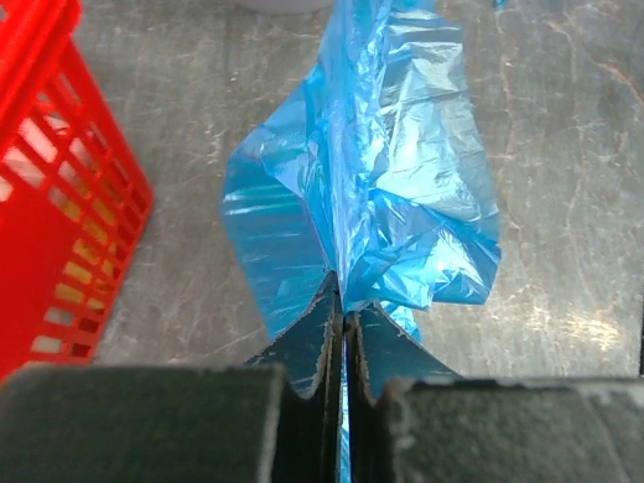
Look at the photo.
- Less than 87 cm between the lens and the spot at pixel (639, 175)?
- yep
- Between the spot at pixel (639, 175) and the spot at pixel (379, 157), what's the distance, in cm? Tell me briefly.
- I get 40.8 cm.
- Who's farther from the camera here, the spot at pixel (292, 213) or the spot at pixel (129, 71)? Tell me briefly.
- The spot at pixel (129, 71) sits farther back.
- Tell me which of the spot at pixel (318, 83) and the spot at pixel (224, 97) sits nearer to the lens. Tell me briefly.
- The closer one is the spot at pixel (318, 83).
